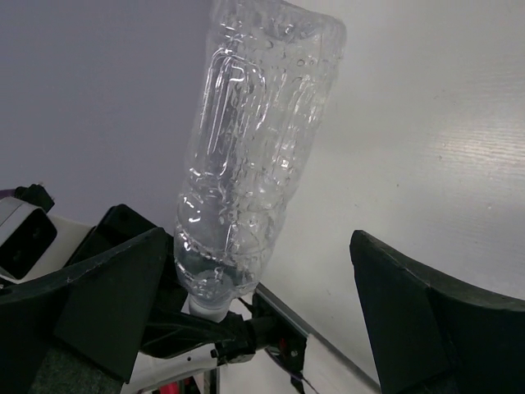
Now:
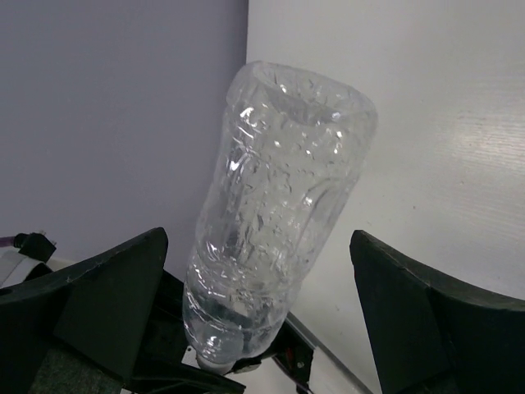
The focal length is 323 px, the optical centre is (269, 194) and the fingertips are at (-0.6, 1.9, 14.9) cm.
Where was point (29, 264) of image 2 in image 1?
[28, 208]
